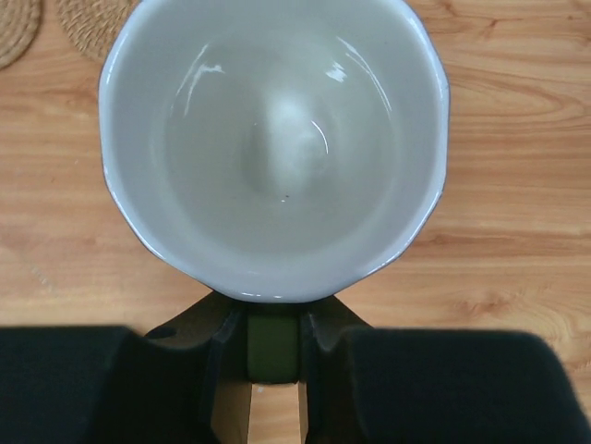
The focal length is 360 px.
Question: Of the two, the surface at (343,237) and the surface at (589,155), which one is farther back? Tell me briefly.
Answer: It would be the surface at (589,155).

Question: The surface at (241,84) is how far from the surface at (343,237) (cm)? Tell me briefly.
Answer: approx 5.3cm

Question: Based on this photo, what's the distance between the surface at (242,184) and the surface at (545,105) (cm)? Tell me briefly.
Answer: My estimate is 29.8cm.

